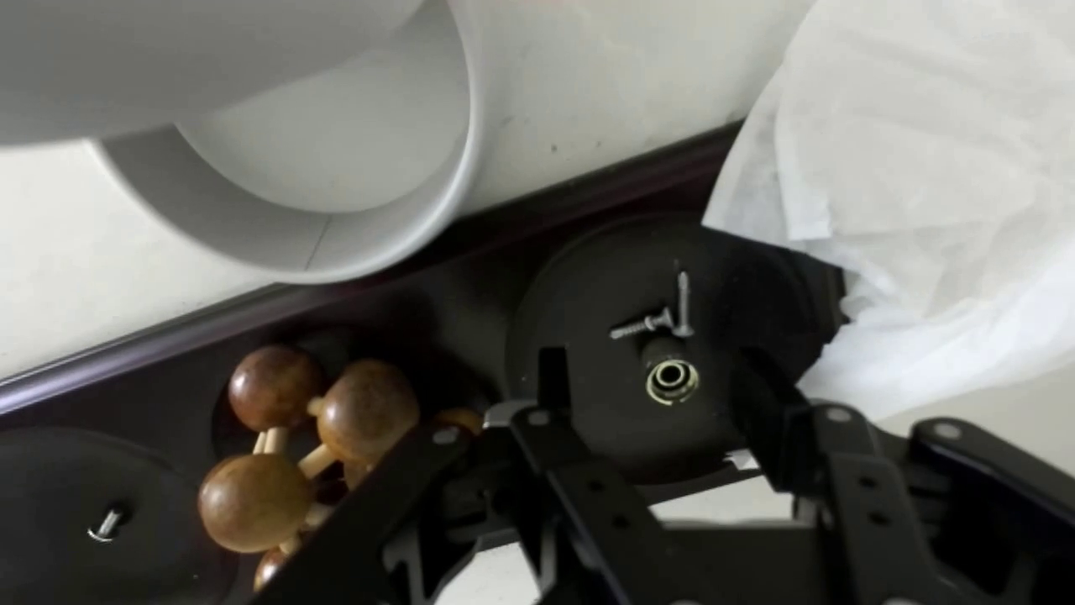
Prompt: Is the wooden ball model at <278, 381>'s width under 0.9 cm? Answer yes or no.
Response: no

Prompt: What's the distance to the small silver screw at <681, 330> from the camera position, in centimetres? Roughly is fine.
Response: 18 cm

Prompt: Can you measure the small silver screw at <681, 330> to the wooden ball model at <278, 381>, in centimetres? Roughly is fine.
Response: 11 cm

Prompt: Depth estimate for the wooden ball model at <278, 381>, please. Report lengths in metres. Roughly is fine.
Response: 0.16 m

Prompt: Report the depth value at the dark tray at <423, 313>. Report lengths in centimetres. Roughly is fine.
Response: 17 cm

